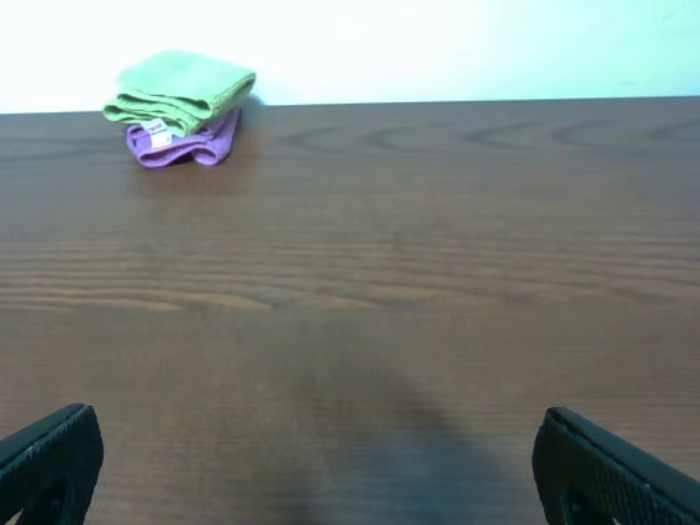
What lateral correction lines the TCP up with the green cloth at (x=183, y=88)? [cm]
left: 13.0 centimetres
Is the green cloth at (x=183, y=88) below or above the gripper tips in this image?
above
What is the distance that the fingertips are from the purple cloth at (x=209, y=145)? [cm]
41.6 centimetres
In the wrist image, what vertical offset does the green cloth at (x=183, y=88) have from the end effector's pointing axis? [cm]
up: 2.2 centimetres
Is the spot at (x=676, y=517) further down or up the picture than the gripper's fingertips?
down
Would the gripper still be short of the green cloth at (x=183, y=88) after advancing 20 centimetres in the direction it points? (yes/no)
yes
